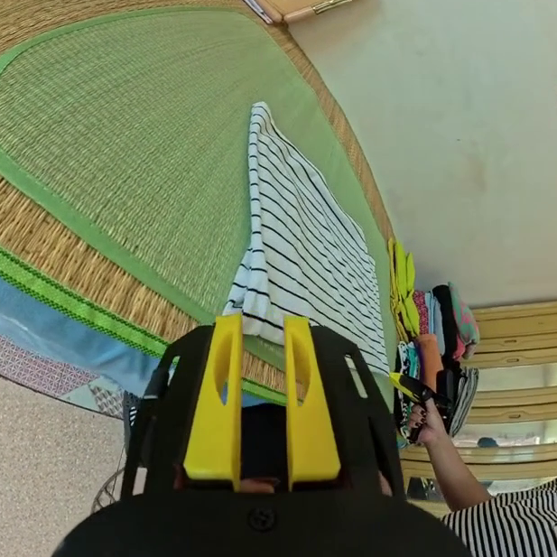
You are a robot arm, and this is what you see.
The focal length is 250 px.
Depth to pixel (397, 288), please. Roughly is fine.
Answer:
956 mm.
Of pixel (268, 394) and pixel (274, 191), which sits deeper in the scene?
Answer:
Pixel (274, 191).
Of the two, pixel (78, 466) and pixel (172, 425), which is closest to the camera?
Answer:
Pixel (172, 425).
